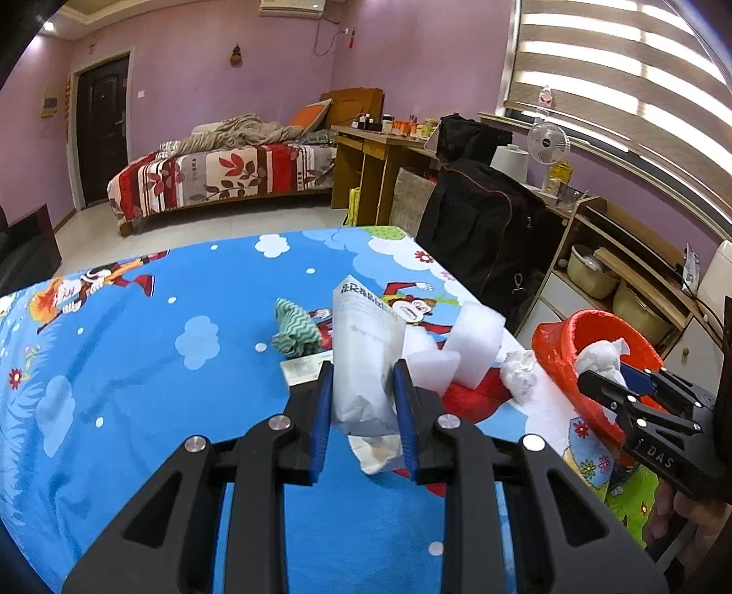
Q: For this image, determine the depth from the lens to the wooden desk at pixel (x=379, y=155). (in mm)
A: approx. 1433 millimeters
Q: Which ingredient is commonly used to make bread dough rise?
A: Yeast.
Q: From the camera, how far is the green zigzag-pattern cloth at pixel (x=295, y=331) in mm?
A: approx. 260 millimeters
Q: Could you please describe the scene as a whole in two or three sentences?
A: The setting is a room with purple walls, containing a bed with a patterned red, white and brown cover, wooden furniture and a window with striped blinds. In the foreground, a gripper extends over a brightly printed cloth bearing assorted small items. A red container stands on the right, and part of a second gripper and a hand are visible beside it.
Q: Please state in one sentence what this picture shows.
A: A black and blue gripper holds a white packet above a surface covered with a blue cartoon-patterned cloth, on which several crumpled and pale items are lying.
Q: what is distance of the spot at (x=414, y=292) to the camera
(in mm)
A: approx. 400 millimeters
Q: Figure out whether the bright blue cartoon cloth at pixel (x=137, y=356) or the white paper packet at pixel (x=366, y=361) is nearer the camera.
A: the white paper packet
